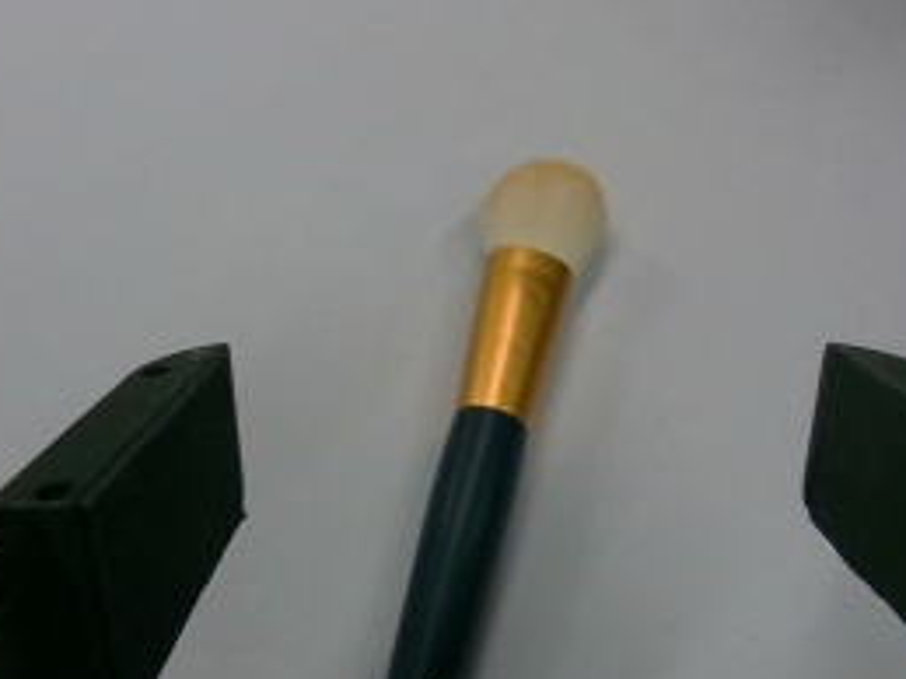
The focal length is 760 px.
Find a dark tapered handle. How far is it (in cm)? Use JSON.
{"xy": [466, 516], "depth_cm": 15.1}
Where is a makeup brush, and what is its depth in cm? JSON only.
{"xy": [543, 201], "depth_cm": 19.9}
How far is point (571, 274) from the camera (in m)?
0.194
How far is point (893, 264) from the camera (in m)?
0.213
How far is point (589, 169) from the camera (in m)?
0.236
